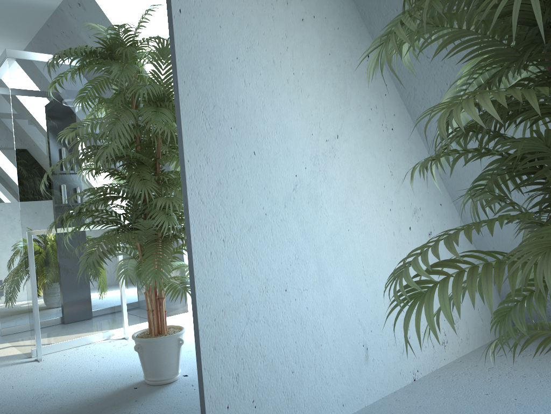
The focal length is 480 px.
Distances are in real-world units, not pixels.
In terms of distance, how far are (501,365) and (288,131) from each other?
1.62 meters

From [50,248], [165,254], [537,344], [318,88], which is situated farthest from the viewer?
[537,344]

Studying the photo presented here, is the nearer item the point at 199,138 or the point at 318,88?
the point at 199,138

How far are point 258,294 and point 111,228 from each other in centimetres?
57

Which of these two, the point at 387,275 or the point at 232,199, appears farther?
the point at 387,275

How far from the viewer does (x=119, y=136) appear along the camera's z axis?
4.65 feet

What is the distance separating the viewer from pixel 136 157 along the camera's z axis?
4.75 ft

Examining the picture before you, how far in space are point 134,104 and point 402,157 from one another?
1.35 metres

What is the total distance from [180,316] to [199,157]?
20.4 inches

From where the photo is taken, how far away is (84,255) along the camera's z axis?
133 centimetres

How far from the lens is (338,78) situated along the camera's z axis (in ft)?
6.70

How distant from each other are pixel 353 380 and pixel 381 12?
158 cm

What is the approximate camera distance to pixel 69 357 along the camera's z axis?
4.24ft

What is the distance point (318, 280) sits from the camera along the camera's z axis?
1895mm

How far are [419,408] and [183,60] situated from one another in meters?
1.64

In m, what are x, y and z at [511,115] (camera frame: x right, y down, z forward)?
(0.55, -0.21, 1.11)

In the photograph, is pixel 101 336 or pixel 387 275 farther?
pixel 387 275

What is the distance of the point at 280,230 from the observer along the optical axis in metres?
1.78

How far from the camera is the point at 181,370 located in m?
1.50

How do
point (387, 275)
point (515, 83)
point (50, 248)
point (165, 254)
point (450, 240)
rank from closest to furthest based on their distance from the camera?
1. point (450, 240)
2. point (515, 83)
3. point (50, 248)
4. point (165, 254)
5. point (387, 275)

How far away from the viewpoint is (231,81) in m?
1.67

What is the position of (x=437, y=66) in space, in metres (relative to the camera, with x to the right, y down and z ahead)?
(0.72, -0.62, 2.11)

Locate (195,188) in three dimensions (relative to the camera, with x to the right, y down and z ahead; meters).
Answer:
(-0.26, -0.06, 1.56)
